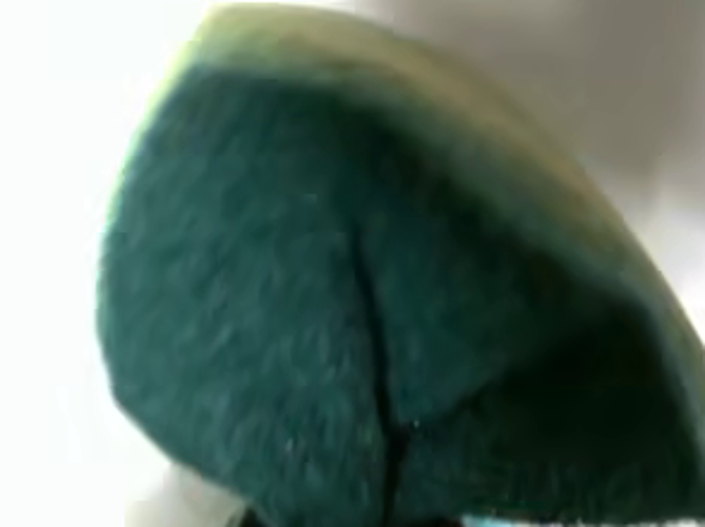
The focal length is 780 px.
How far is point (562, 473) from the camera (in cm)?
7.7
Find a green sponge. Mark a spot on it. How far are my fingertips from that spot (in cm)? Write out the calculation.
Where the fingertips would meet: at (350, 482), depth ~ 9.5 cm
Green sponge: at (399, 338), depth ~ 7.9 cm
Ahead = object depth - fingertip depth = 7.9 - 9.5 = -1.6 cm
Right of the fingertips ~ 0.5 cm
Down from the fingertips ~ -2.0 cm
Total distance = sqrt(ahead**2 + right**2 + down**2) = sqrt((-1.6)**2 + 0.5**2 + (-2.0)**2) = 2.6 cm
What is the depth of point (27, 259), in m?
0.095
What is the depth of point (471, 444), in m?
0.077
